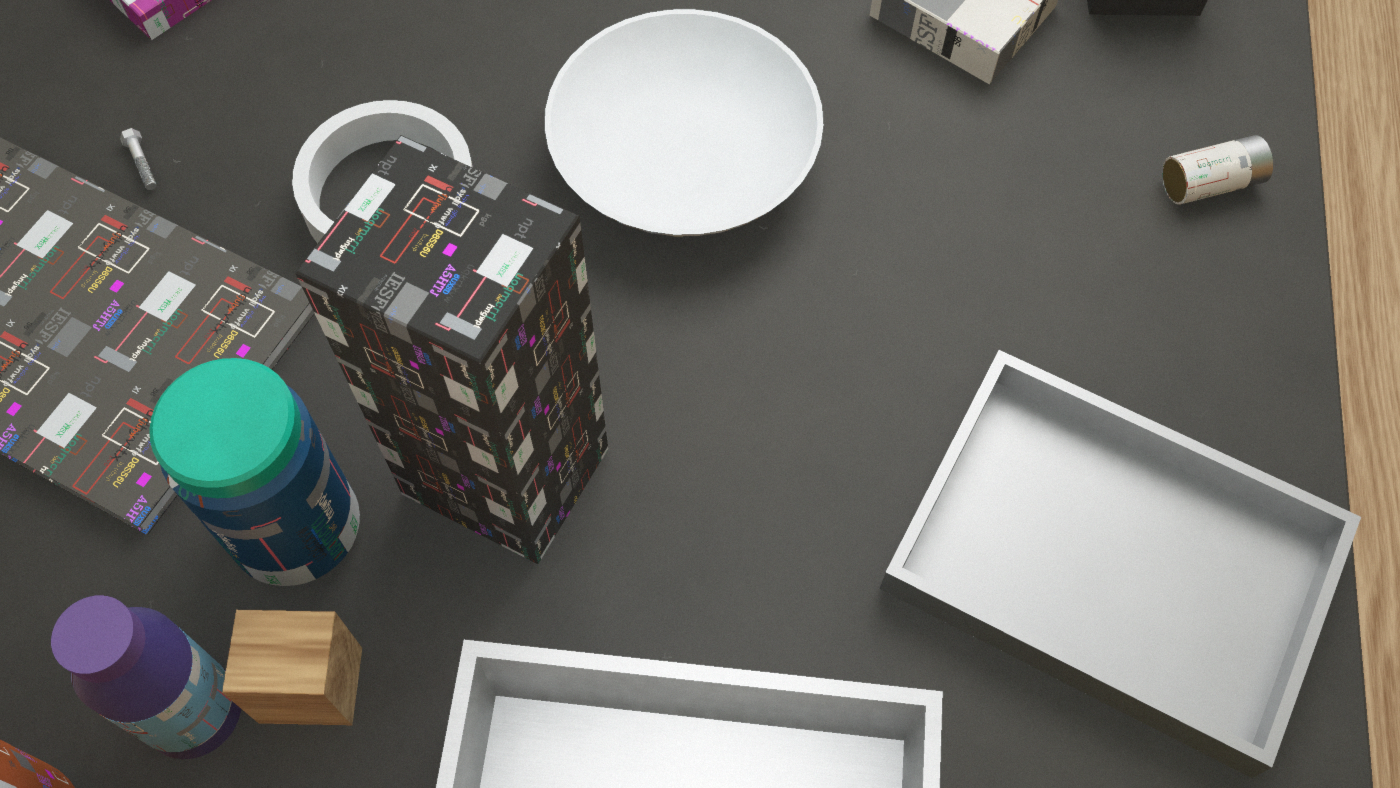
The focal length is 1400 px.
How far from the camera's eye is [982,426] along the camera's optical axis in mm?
687

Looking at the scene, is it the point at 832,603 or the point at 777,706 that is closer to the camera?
the point at 777,706

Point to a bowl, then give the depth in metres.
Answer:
(683, 122), 0.766 metres

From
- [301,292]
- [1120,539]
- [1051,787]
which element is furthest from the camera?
[301,292]

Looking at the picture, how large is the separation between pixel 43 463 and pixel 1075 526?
49.2 centimetres

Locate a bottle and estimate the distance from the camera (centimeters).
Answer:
(145, 676), 53.6 centimeters

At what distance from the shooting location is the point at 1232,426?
0.691 metres

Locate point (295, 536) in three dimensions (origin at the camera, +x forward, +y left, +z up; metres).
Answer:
(0.601, 0.174, -0.061)

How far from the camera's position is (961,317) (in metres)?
0.718

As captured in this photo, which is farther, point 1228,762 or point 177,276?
point 177,276

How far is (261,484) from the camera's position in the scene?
21.87 inches

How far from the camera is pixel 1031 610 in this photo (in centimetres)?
64.5

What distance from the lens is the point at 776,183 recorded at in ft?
2.414

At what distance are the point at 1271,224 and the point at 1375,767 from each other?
41.46 inches

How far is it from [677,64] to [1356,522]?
1.374 ft

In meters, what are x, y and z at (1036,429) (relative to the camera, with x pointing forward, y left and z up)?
(0.686, -0.165, -0.017)

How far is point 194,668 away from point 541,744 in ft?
0.494

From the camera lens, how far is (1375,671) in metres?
1.601

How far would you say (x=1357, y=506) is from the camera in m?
1.692
